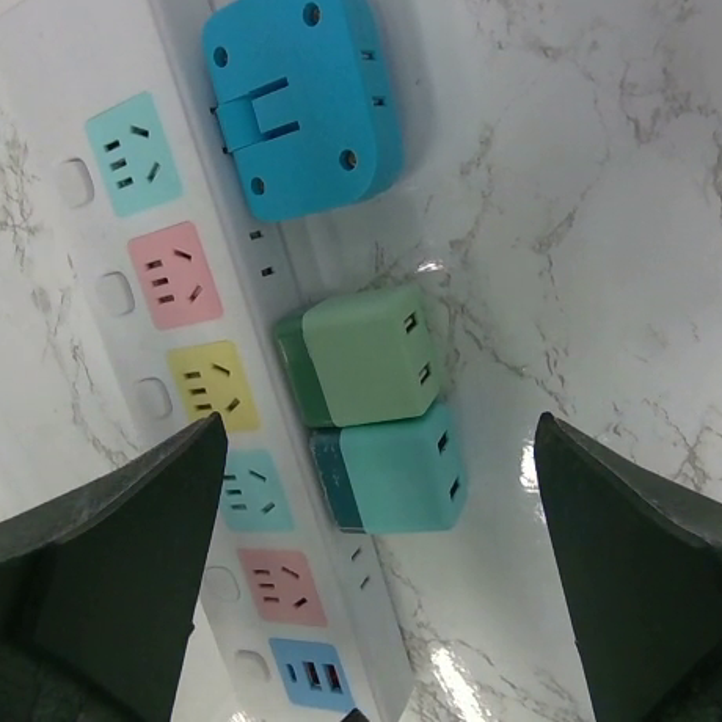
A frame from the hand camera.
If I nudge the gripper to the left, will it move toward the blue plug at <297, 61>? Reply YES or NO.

YES

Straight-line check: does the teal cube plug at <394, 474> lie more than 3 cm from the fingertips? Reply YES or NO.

YES

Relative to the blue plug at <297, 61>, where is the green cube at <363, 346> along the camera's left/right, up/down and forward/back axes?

1.8 cm right / 8.1 cm down / 1.9 cm forward

